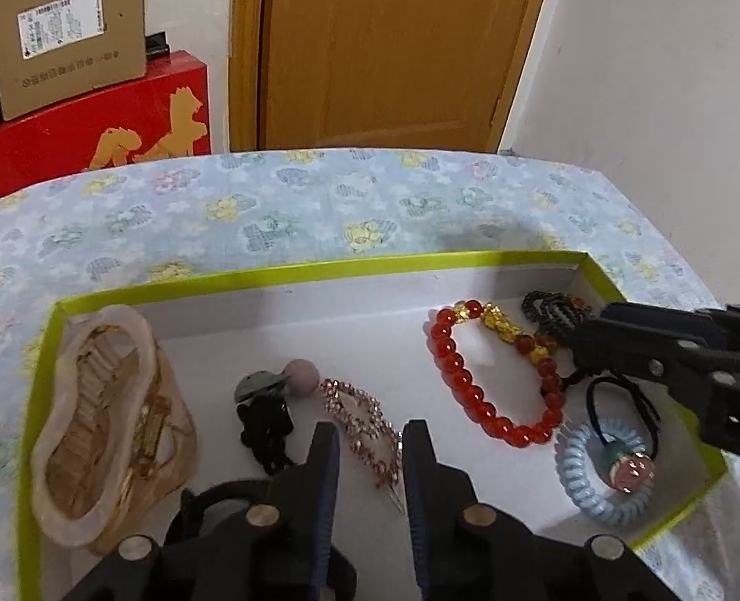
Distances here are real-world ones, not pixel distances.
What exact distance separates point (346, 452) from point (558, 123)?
4.564 feet

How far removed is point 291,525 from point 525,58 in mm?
1424

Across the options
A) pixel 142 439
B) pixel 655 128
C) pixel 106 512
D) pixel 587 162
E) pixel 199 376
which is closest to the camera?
pixel 106 512

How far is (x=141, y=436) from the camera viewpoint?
0.386 feet

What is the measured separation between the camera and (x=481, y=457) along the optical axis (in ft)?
0.530

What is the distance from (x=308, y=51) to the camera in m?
0.777

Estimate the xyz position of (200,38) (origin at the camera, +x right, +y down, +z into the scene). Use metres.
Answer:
(-0.326, -0.514, 0.658)

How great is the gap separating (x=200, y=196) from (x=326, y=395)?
176 mm

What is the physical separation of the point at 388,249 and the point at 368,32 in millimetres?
808

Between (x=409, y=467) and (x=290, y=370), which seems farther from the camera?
(x=290, y=370)

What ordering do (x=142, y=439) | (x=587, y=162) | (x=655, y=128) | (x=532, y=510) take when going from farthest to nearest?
(x=587, y=162) > (x=655, y=128) > (x=532, y=510) > (x=142, y=439)

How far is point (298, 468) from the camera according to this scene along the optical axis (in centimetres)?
9.5

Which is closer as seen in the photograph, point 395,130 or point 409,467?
point 409,467

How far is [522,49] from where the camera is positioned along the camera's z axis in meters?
1.094

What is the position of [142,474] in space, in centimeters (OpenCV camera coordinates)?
(-7.4, 5.6, 11.4)

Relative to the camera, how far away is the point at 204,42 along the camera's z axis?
0.670m

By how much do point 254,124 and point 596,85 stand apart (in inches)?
39.33

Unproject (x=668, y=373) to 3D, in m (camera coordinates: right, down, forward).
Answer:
(0.121, 0.028, 0.138)

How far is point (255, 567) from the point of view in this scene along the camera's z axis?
0.208 feet

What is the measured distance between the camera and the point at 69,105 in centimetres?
45.9

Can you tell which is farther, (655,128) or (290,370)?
(655,128)

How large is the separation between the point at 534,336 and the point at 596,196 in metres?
0.233

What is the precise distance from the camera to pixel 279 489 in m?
0.088
